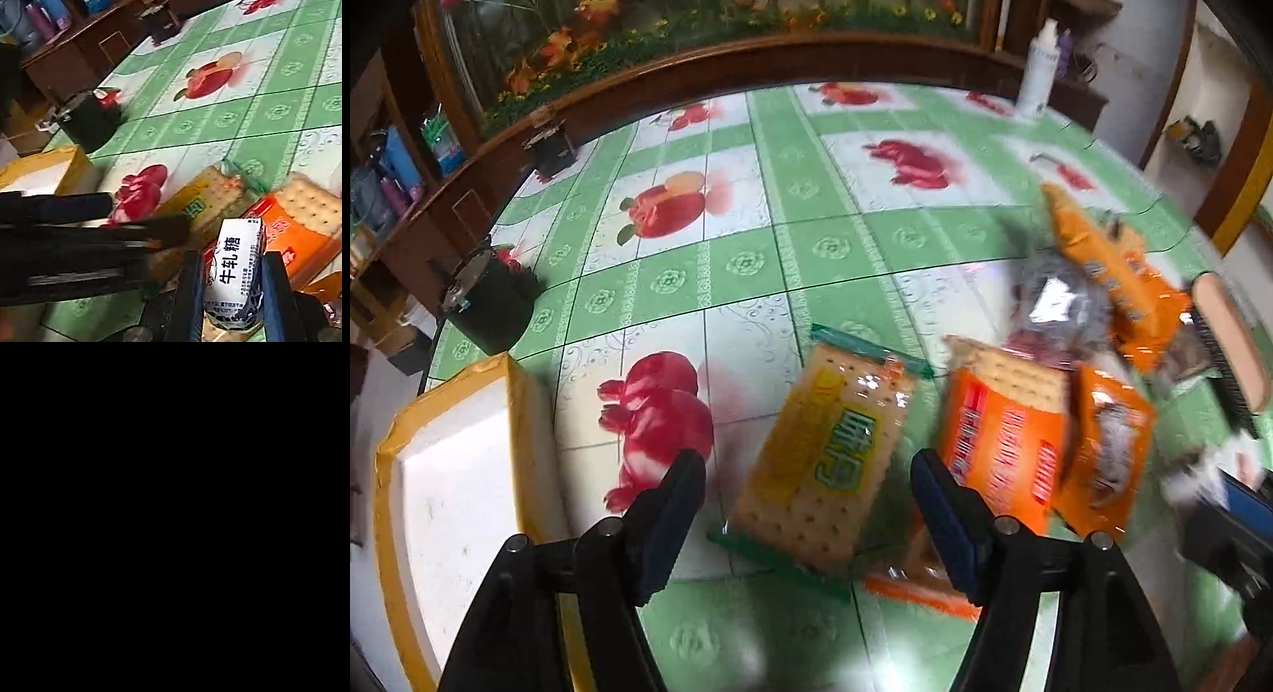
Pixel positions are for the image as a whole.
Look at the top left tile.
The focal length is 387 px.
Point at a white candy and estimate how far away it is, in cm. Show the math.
Position in the image: (234, 278)
Opposite edges: (233, 330), (235, 218)
Size in pixels = √((235 − 233)² + (330 − 218)²) = 112 px
Actual size ≈ 3.5 cm
Distance from the camera = focal length × actual size / size in pixels = 387 × 3.5 / 112 = 12.1 cm
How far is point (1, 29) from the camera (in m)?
1.548
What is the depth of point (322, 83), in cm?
32.9
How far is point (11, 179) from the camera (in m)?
0.417
